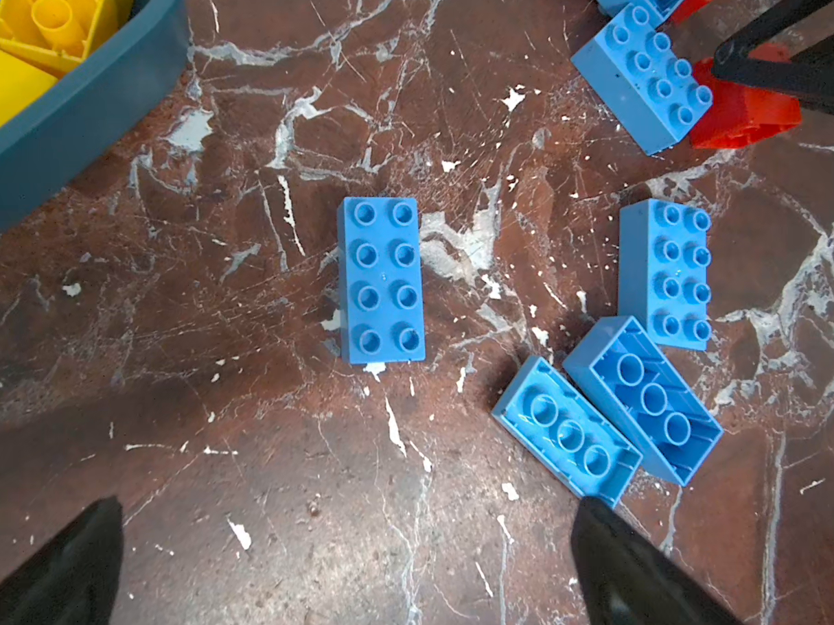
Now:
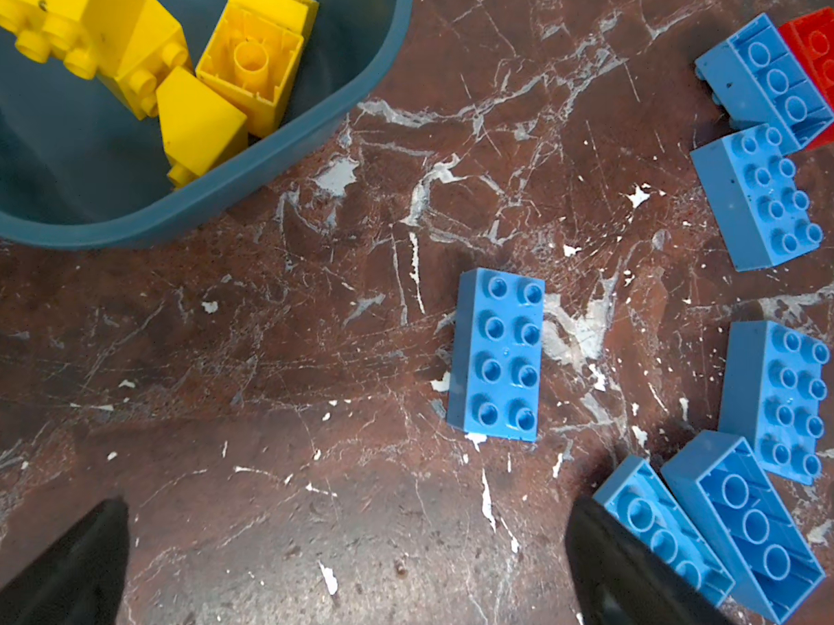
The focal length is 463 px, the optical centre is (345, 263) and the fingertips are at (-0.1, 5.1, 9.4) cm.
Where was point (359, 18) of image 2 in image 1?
out of view
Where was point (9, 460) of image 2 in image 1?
out of view
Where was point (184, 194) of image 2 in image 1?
out of view
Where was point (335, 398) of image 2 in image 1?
[222, 358]
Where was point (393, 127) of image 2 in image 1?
[245, 70]
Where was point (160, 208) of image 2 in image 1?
out of view
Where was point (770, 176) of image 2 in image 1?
[649, 57]
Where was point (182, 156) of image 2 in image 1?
out of view
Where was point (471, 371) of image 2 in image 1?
[350, 303]
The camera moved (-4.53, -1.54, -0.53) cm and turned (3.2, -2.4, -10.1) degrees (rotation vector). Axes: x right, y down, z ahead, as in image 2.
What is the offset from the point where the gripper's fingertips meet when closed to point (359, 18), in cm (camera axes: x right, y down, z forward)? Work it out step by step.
In image 1: out of view, so can't triangulate
Estimated depth ~ 18.8 cm
Right of the camera ~ 0.5 cm
Down from the camera ~ -9.3 cm
From the fingertips = (right, down, depth) - fingertips = (0.5, -9.3, 18.8) - (-0.1, 5.1, 9.4) = (0.6, -14.4, 9.4) cm
Between the fingers? no
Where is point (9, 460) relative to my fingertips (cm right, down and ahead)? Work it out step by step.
In image 1: out of view, so can't triangulate
Estimated depth ~ 17.3 cm
Right of the camera ~ -12.6 cm
Down from the camera ~ 6.9 cm
From the fingertips = (right, down, depth) - fingertips = (-12.6, 6.9, 17.3) - (-0.1, 5.1, 9.4) = (-12.5, 1.8, 7.9) cm
Between the fingers? no
